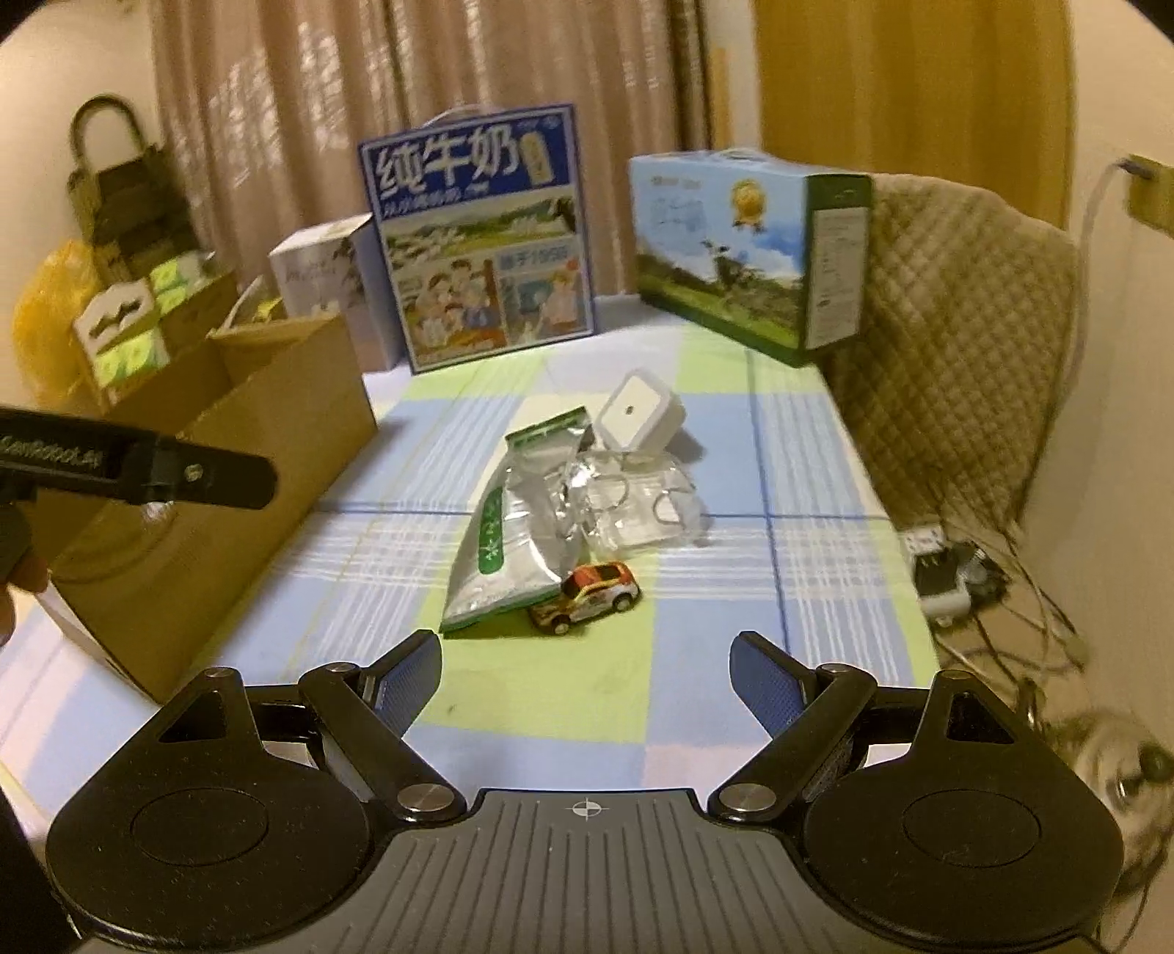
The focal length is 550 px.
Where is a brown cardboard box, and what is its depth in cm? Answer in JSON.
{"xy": [148, 584], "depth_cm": 26.6}
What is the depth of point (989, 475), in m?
0.71
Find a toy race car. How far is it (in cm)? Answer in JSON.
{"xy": [593, 591], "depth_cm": 30.9}
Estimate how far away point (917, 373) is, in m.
0.65
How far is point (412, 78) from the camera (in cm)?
112.1
